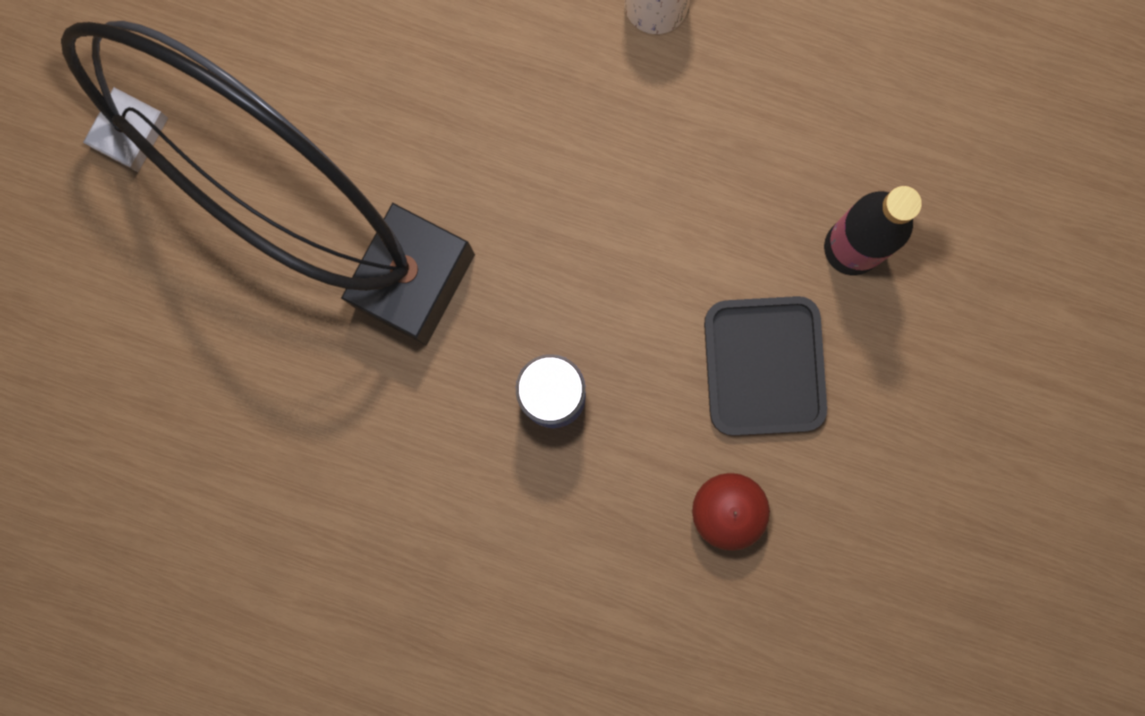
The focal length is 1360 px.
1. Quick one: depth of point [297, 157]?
4.7 feet.
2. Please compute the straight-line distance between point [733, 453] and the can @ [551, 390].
0.7 feet.
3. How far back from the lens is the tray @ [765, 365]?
4.6 feet.
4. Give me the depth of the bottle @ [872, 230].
4.1 feet.
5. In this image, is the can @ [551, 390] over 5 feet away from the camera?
No.
